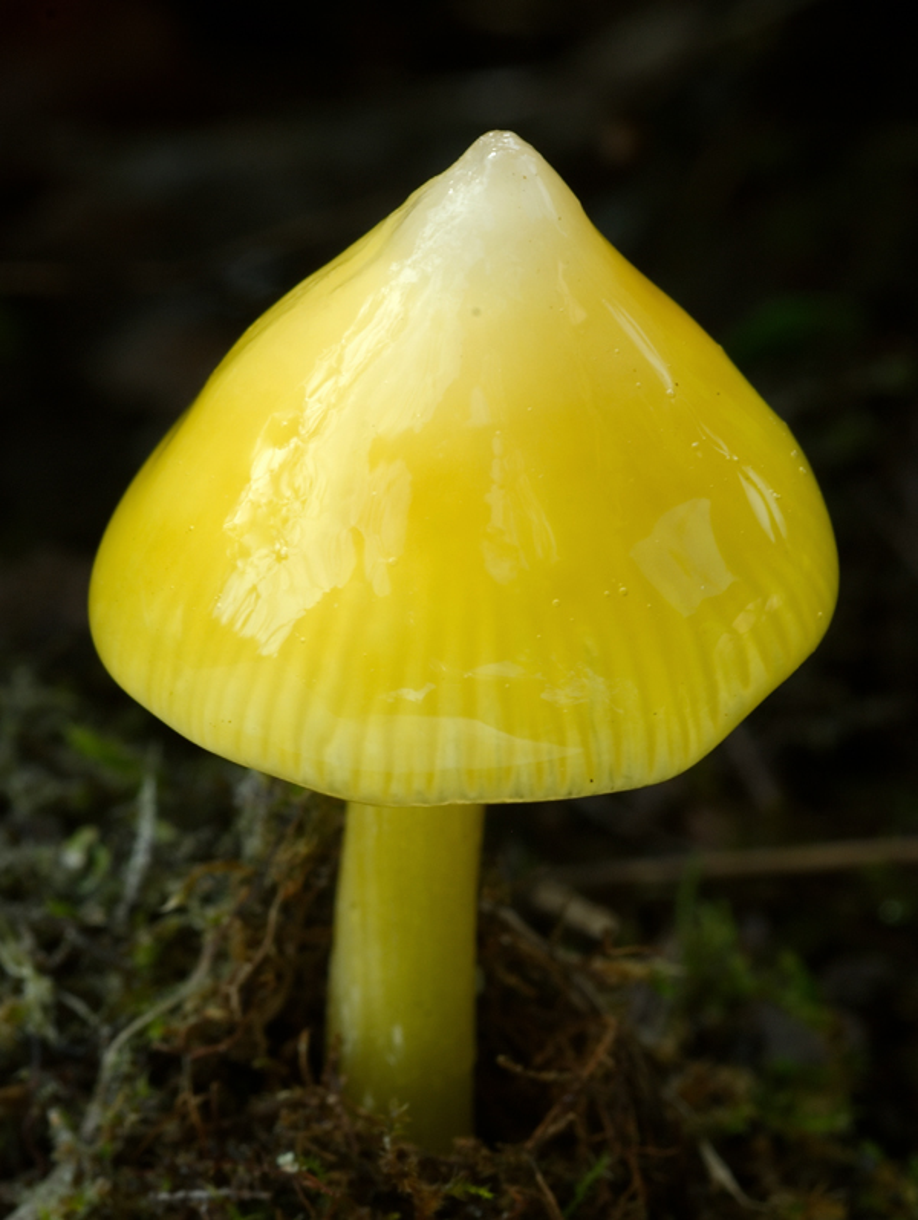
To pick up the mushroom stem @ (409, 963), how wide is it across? 0.6 centimeters.
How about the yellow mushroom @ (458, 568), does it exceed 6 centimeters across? Nope.
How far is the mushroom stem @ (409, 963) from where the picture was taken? 7.5 centimeters.
